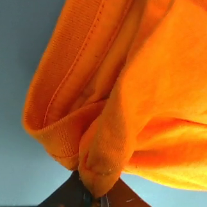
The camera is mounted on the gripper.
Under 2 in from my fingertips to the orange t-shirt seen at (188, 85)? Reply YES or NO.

NO

